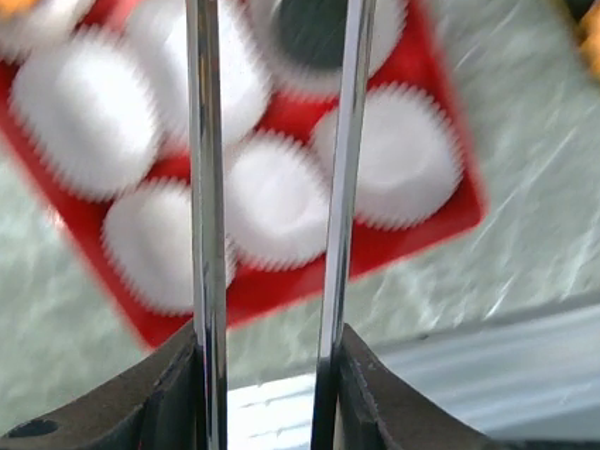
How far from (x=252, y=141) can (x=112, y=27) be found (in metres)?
0.09

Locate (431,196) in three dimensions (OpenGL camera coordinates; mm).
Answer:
(76, 16, -320)

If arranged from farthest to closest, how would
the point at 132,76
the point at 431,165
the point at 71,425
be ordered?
the point at 431,165
the point at 132,76
the point at 71,425

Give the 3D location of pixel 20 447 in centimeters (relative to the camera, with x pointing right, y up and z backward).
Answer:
(-3.1, -2.5, -5.9)

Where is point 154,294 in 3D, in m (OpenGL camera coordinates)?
(-0.088, -0.042, -0.332)

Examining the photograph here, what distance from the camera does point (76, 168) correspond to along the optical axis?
0.30m

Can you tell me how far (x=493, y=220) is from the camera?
0.35 metres

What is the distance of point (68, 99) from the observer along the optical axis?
29.4 cm

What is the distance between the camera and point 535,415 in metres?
0.41

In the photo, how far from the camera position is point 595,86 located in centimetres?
32.3

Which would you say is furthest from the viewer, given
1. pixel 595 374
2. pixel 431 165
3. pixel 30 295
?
pixel 595 374

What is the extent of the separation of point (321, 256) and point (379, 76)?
105 mm

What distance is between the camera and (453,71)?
31.6 centimetres

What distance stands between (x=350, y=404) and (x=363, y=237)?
23.2 cm

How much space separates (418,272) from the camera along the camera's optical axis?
1.189 feet

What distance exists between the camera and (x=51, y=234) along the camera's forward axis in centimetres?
33.9

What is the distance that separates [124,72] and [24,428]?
9.52 inches

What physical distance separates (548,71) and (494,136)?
0.147ft

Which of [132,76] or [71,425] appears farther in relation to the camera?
[132,76]

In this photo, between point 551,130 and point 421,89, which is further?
point 551,130

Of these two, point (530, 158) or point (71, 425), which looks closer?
point (71, 425)

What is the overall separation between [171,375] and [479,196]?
0.716ft

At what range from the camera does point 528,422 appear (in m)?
0.41
